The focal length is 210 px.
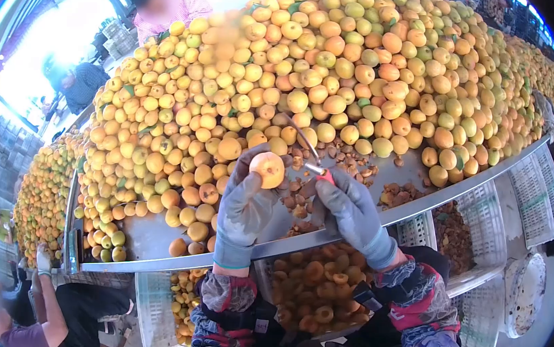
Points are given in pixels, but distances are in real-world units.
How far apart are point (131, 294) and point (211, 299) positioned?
3.017ft

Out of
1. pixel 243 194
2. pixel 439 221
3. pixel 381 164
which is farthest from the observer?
pixel 439 221

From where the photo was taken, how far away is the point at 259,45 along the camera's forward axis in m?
0.43

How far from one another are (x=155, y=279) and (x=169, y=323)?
0.20 metres

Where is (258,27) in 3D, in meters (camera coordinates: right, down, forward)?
(-0.039, -0.337, 0.392)

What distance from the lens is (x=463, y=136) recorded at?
1.068 ft

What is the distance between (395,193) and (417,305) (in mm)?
232

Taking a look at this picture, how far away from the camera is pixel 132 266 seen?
373mm

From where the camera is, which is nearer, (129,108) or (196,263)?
(196,263)

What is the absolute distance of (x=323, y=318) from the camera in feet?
1.39

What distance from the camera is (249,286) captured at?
277 mm

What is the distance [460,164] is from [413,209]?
179 mm

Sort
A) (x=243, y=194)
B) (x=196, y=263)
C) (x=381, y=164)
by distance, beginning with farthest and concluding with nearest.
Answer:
(x=381, y=164) → (x=196, y=263) → (x=243, y=194)

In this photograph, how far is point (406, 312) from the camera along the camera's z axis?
0.668 ft

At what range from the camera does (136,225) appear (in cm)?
48.5

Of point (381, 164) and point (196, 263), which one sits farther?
point (381, 164)

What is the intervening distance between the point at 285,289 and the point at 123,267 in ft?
1.44

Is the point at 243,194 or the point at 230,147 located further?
the point at 230,147

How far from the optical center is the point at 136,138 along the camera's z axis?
476 mm

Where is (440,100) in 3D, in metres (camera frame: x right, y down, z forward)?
(0.392, -0.181, 0.361)

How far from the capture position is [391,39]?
0.35 meters

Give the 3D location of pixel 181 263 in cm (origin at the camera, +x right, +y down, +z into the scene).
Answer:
(-19.1, 17.8, 35.4)

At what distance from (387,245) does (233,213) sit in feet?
0.66
